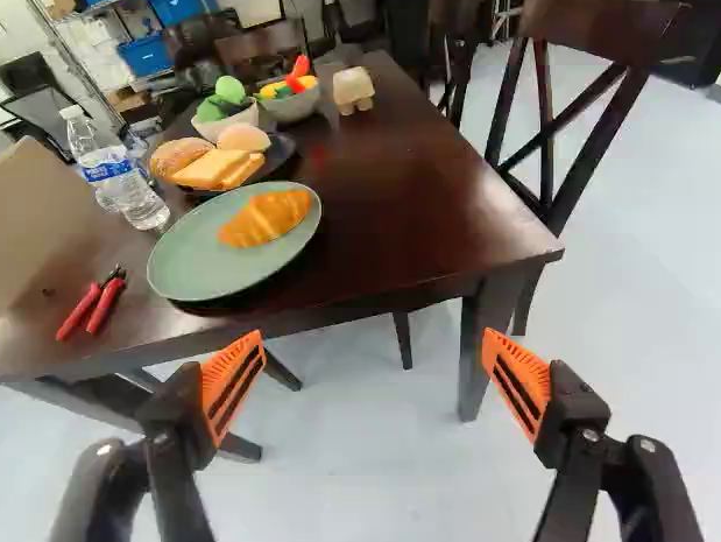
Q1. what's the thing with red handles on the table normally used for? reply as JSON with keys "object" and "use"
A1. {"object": "hand tool with red handles, looks like pliers or cutters", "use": "gripping or cutting wire and small parts"}

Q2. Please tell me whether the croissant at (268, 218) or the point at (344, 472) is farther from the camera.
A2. the point at (344, 472)

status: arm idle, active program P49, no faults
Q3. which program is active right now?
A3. P49

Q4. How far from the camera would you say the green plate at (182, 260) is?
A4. 39.2 centimeters

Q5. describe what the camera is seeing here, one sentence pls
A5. Two orange-tipped gripper fingers are in front of a dark wooden table with a croissant on a plate, bread, bowls of what look like toy vegetables, a water bottle and a red-handled tool.

